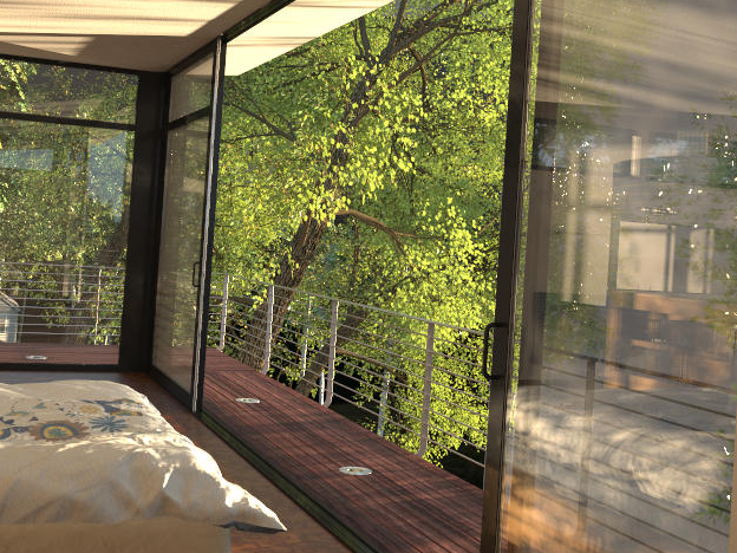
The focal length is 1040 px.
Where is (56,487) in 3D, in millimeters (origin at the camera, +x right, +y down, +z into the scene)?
(-787, 529, 2658)

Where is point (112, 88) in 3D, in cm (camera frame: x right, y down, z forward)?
(-209, -154, 845)

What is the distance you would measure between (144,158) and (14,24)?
286cm

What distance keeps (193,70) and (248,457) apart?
320 centimetres

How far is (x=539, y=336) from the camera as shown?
2922mm

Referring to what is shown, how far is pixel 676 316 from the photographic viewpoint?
2.38 meters

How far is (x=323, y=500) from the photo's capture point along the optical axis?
486cm

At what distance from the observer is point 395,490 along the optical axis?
514cm

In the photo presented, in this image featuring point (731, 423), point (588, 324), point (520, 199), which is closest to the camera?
point (731, 423)

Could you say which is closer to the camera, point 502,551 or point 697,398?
point 697,398

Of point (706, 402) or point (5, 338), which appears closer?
point (706, 402)

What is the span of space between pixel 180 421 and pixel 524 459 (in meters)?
4.02

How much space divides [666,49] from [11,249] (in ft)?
22.3

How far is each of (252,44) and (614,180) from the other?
5.21 metres

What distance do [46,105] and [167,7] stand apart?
305 cm

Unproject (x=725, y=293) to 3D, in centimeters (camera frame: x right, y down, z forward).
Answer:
(76, 4, 223)

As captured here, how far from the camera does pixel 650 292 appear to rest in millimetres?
2467

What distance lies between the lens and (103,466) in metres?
2.75

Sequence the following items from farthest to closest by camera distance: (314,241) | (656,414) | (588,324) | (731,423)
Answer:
(314,241)
(588,324)
(656,414)
(731,423)

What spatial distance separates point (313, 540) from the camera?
4.25 metres

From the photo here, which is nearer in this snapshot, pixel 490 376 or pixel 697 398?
pixel 697 398

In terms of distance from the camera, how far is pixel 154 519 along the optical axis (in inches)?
108

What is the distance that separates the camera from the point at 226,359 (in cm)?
982
